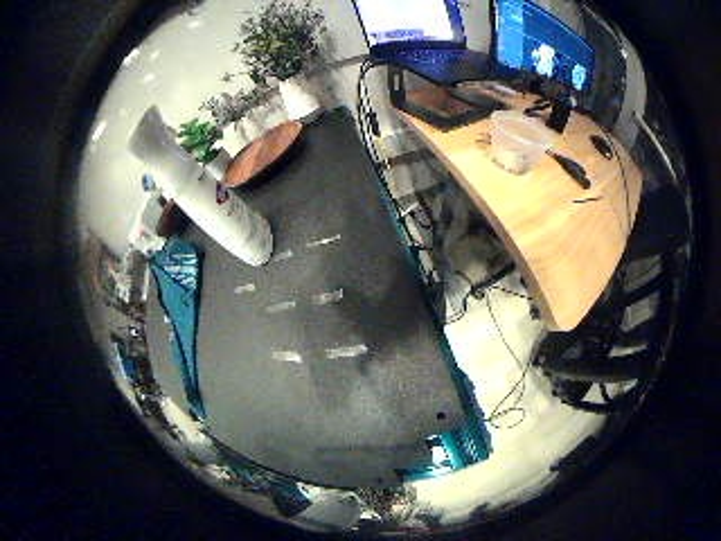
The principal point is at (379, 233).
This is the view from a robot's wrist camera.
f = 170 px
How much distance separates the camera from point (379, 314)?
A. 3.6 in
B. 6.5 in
B
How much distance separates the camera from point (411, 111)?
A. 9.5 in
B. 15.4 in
B
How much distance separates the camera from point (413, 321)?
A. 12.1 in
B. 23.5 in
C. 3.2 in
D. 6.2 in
D
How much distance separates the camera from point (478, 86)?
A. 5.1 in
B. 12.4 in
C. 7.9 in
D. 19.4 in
D
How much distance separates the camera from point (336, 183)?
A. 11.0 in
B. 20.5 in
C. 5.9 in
A
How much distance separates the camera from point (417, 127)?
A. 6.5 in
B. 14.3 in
B
